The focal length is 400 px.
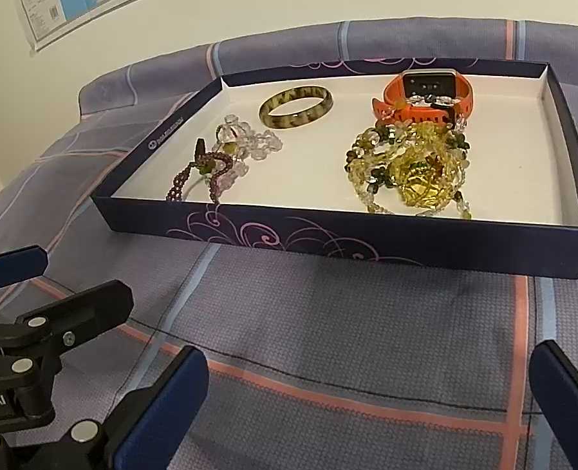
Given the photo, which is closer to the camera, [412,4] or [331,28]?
[412,4]

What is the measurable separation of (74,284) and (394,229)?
0.211 metres

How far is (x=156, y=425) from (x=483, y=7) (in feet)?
1.293

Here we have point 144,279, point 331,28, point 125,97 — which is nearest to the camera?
point 144,279

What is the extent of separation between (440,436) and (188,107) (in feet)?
1.050

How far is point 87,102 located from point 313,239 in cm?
57.6

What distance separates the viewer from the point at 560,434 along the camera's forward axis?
0.070 meters

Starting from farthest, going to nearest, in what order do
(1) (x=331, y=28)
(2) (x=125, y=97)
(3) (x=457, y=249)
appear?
(2) (x=125, y=97) > (1) (x=331, y=28) > (3) (x=457, y=249)

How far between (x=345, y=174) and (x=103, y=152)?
277 millimetres

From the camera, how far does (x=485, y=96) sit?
26.3 cm

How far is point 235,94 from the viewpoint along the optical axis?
36.6cm

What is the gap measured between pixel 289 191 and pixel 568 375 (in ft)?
0.624

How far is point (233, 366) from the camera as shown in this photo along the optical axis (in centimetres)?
16.2

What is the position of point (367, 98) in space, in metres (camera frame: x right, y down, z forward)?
(0.061, -0.112, 0.303)

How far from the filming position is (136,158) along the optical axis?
0.289 meters

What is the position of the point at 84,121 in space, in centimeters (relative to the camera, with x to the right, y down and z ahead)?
(-31.4, -16.6, 52.0)

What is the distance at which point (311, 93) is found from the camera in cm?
33.2

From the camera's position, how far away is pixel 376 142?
9.55 inches

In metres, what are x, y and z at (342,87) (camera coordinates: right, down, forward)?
(0.042, -0.125, 0.316)

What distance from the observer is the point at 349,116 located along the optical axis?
0.289 metres

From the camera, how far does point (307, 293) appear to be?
18.0 centimetres

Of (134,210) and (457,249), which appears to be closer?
(457,249)

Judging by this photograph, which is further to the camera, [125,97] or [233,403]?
[125,97]
